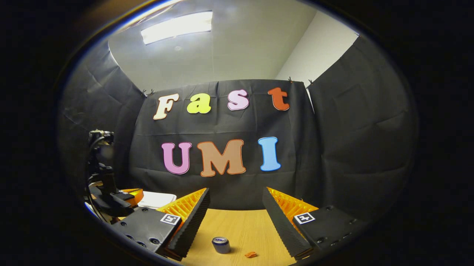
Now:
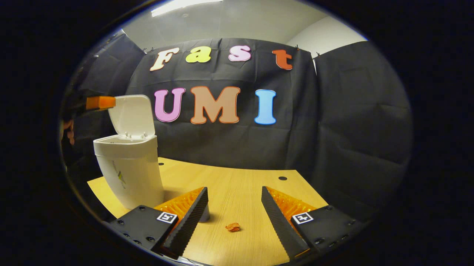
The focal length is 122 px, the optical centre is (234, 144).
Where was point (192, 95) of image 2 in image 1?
[198, 151]
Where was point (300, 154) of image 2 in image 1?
[307, 190]
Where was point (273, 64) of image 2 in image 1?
[270, 107]
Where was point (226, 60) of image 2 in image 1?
[226, 110]
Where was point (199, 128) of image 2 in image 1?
[210, 180]
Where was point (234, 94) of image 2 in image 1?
[238, 146]
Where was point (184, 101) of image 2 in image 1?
[191, 156]
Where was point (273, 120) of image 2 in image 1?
[278, 165]
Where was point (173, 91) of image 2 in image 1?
[180, 145]
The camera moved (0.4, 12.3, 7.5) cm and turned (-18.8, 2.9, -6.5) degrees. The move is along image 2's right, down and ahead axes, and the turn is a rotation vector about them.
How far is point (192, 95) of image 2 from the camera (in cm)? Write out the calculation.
In image 1: (198, 151)
Lens distortion: too large to triangulate
Depth ≈ 81.2 cm
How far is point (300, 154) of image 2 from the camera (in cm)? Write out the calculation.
In image 1: (307, 190)
Lens distortion: too large to triangulate
Depth ≈ 87.7 cm
